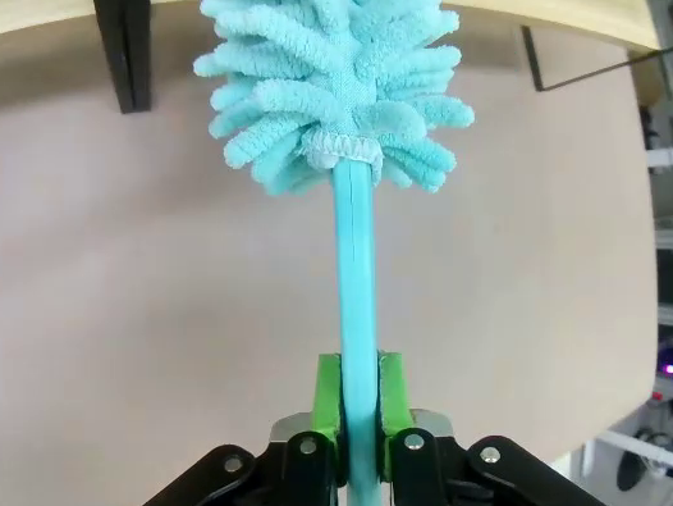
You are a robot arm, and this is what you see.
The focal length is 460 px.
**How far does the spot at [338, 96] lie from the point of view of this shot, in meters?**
~0.111 meters

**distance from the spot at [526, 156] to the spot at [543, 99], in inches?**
~2.9 inches

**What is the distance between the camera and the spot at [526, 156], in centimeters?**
~44.8 centimeters

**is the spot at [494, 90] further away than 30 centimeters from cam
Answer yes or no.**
Yes

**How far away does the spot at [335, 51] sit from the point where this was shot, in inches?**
~4.2 inches

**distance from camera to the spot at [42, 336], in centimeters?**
~29.5 centimeters

